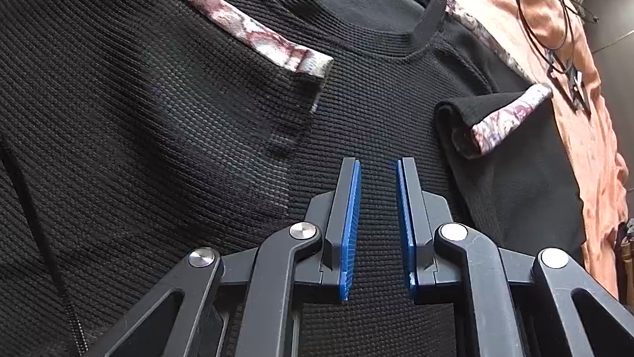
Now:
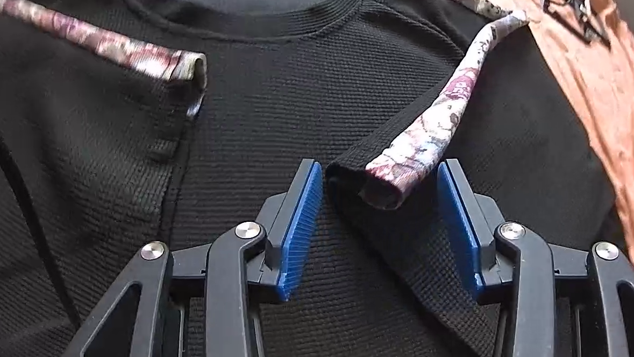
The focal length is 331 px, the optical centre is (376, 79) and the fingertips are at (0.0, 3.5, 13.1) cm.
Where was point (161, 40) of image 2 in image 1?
[277, 27]
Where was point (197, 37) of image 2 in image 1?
[312, 34]
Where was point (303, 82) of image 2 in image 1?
[393, 101]
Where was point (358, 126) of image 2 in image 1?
[427, 152]
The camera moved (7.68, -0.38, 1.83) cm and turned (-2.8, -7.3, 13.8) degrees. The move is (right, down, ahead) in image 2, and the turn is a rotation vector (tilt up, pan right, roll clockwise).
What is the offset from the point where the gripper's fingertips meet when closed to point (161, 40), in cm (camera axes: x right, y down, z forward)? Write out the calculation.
Match in image 1: (277, 27)
Lens distortion: too large to triangulate
Estimated depth ≈ 14.5 cm
Right of the camera ≈ -11.2 cm
Down from the camera ≈ -2.0 cm
From the fingertips = (right, down, depth) − fingertips = (-11.2, -2.0, 14.5) − (0.0, 3.5, 13.1) = (-11.2, -5.5, 1.4) cm
Between the fingers? no
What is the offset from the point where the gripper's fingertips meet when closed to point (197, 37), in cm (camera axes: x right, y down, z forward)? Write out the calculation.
Match in image 1: (312, 34)
Lens distortion: too large to triangulate
Estimated depth ≈ 15.5 cm
Right of the camera ≈ -9.4 cm
Down from the camera ≈ -2.2 cm
From the fingertips = (right, down, depth) − fingertips = (-9.4, -2.2, 15.5) − (0.0, 3.5, 13.1) = (-9.4, -5.7, 2.4) cm
Between the fingers? no
